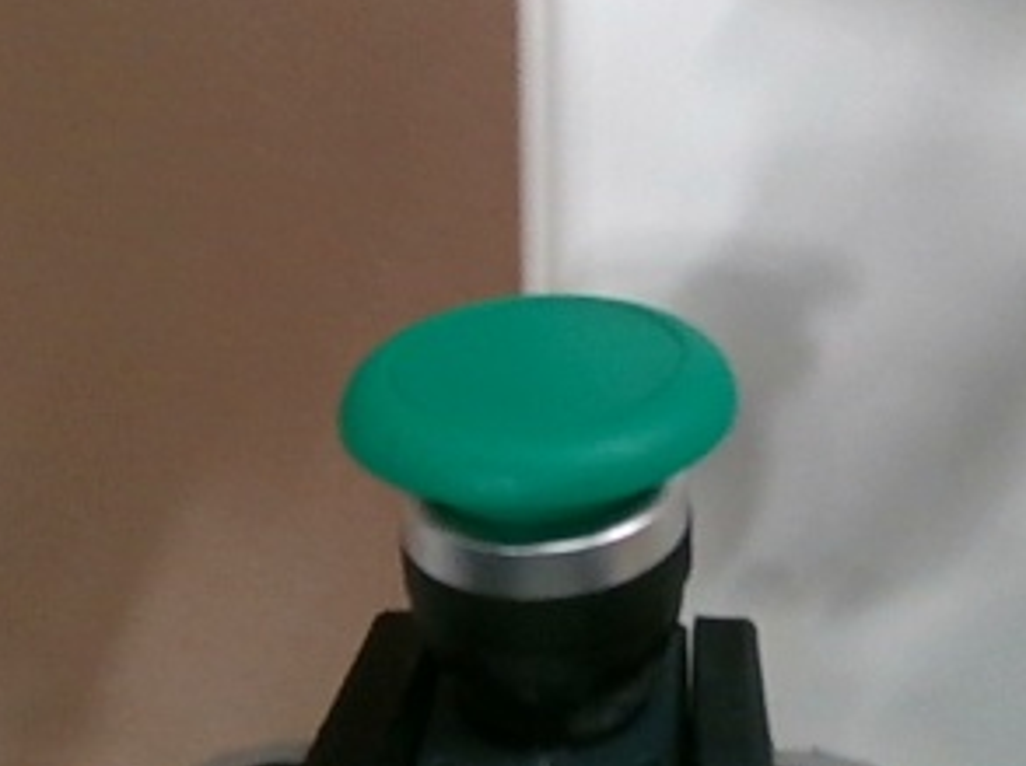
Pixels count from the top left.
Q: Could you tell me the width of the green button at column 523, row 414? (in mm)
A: 41
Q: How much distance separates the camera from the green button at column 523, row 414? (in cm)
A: 14
